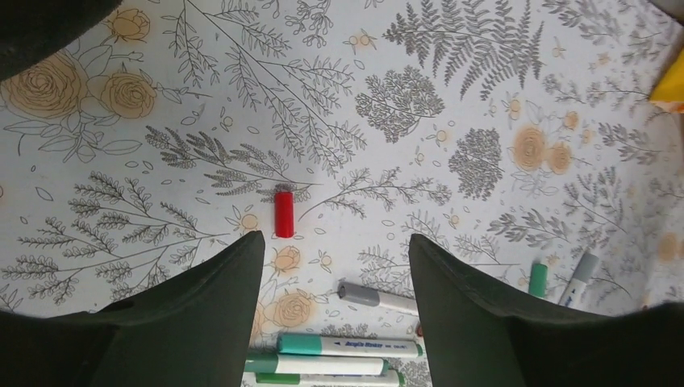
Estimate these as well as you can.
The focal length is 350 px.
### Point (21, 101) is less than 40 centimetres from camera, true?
yes

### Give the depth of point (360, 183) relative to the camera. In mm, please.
It's about 261 millimetres away.

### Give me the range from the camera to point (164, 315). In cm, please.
Looks like 6.6 centimetres.

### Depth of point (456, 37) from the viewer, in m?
I'd estimate 0.273 metres.

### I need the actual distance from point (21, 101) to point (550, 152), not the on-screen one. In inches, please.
Best guess: 15.6 inches.

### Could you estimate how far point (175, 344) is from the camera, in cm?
6.9 centimetres or so.

